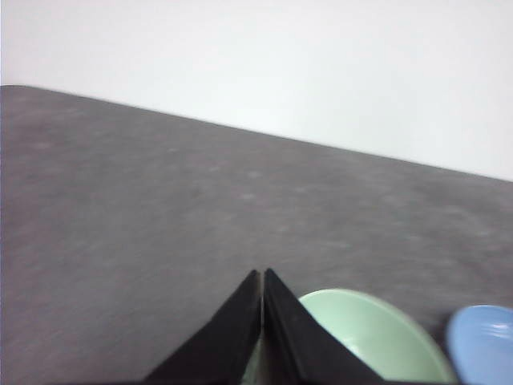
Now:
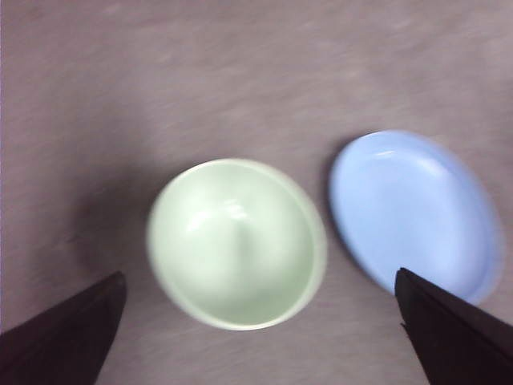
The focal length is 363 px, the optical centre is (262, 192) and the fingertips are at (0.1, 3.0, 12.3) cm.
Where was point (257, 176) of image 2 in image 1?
[378, 311]
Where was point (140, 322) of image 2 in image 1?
out of view
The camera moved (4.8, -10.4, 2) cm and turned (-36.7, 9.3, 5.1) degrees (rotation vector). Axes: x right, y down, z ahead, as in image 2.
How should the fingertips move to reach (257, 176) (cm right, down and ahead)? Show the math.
In image 1: (378, 311)
Lens distortion: small
Corrected for the turn = (378, 311) rotated by (36.7, -9.3, -5.1) degrees = (314, 62)
Shift in y = 62 - 176 = -114 px
Pixels from centre = 62 - 192 = -130 px
Depth = (focal length × move down - pixels from centre × move ahead) / shift = (363 × (-10.4) - (-130) × 2) / (-114) = (-3775.2 - (-260)) / (-114) = -3515.2 / (-114) = 30.8 cm
Right of the camera = (x - centre x) × depth / focal length = (257 - 262) × 30.8 / 363 = -0.4 cm
Down from the camera = (y - centre y) × depth / focal length = (176 - 192) × 30.8 / 363 = -1.4 cm
Offset = (right, down, depth) - fingertips = (-0.4, -1.4, 30.8) - (0.1, 3.0, 12.3) = (-0.5, -4.4, 18.5) cm
Is that point where the fingertips would close? no
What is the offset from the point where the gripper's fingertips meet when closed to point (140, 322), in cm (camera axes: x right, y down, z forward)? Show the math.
In image 1: out of view, so can't triangulate
Depth ≈ 28.6 cm
Right of the camera ≈ -9.5 cm
Down from the camera ≈ 10.1 cm
Offset = (right, down, depth) - fingertips = (-9.5, 10.1, 28.6) - (0.1, 3.0, 12.3) = (-9.6, 7.1, 16.3) cm
Is that point where the fingertips would close? no
